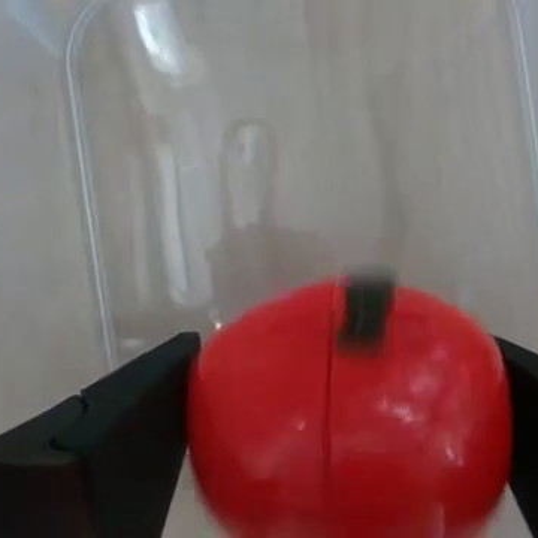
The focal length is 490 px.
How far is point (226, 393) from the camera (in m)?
0.076
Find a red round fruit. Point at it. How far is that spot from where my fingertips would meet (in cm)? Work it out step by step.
Where the fingertips would meet: pixel (338, 358), depth ≈ 11.0 cm
Red round fruit: pixel (350, 404), depth ≈ 7.1 cm
Forward = object depth − fingertip depth = 7.1 − 11.0 = -3.9 cm
Right of the fingertips ≈ -0.2 cm
Down from the fingertips ≈ 0.0 cm
Straight-line distance = √(forward² + right² + down²) = √((-3.9)² + (-0.2)² + 0.0²) = 3.9 cm
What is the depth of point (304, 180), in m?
0.125
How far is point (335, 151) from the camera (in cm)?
12.5
